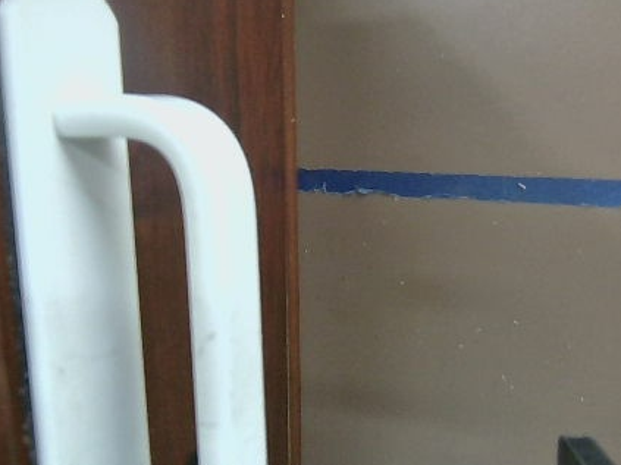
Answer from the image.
How far does point (532, 451) lie from the point of view of this shot? No need to be exact. Tell me briefly.
Answer: It's about 26 centimeters away.
Which is closest to the camera between point (303, 217) and point (56, 41)? Tell me briefly.
Answer: That's point (56, 41).
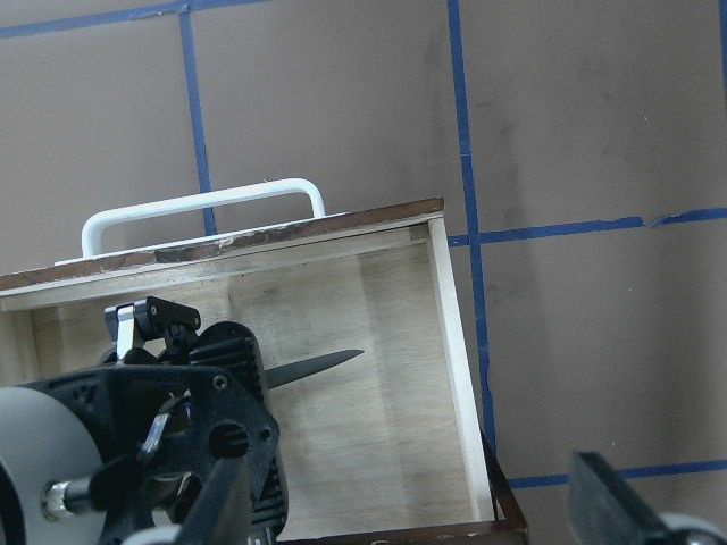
How far does point (481, 50) lie from the point of view of this shot? No need to be exact. Tell me briefly.
Answer: It's about 47 centimeters away.
Which is closest to the camera between point (394, 519) and point (584, 304)? Tell me briefly.
Answer: That's point (394, 519).
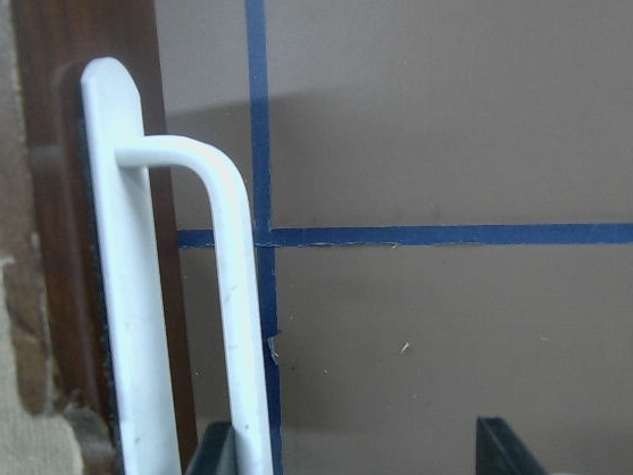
How far does point (518, 223) lie from the point of view of this shot? No need to be exact. Tell me briefly.
Answer: It's about 26 centimeters away.
Which is closest to the camera between point (160, 110) and point (348, 27)? Tell me briefly.
Answer: That's point (160, 110).
